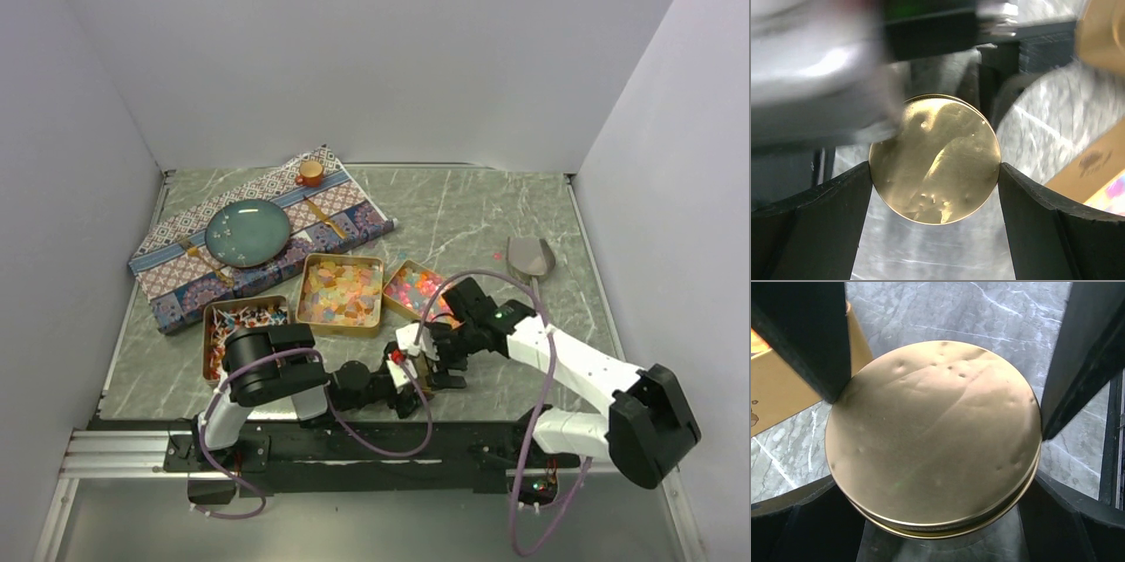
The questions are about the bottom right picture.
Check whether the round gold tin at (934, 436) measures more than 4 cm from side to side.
yes

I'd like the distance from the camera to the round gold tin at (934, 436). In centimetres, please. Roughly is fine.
9 cm

